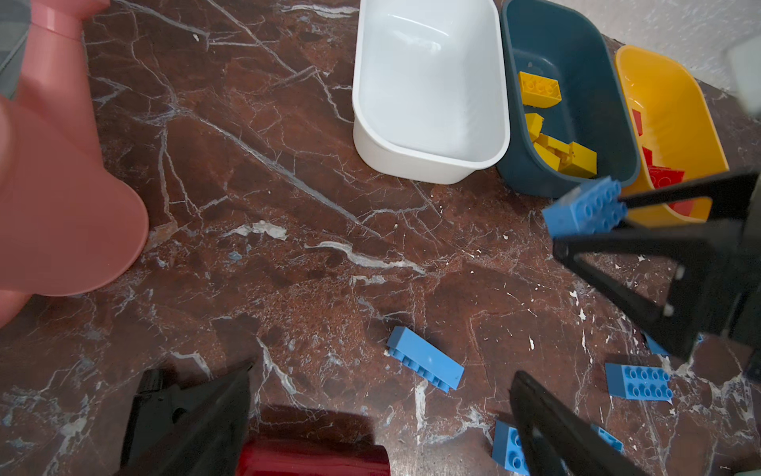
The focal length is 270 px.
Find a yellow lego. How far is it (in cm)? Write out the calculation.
Pixel: (580, 162)
Edges: (565, 156), (596, 171)
Apparent size = √((596 - 565)² + (171 - 156)²) = 34 px
Actual size ≈ 4.5 cm
Depth = focal length · actual size / apparent size = 270 · 4.5 / 34 = 35.7 cm
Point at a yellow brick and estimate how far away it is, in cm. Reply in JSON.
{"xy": [535, 119], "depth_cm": 33.2}
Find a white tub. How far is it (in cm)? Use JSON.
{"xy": [429, 95], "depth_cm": 34.1}
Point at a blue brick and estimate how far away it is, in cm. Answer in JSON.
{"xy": [429, 362], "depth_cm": 23.0}
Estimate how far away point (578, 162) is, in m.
0.334
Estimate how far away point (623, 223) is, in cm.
20.3
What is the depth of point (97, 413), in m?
0.192
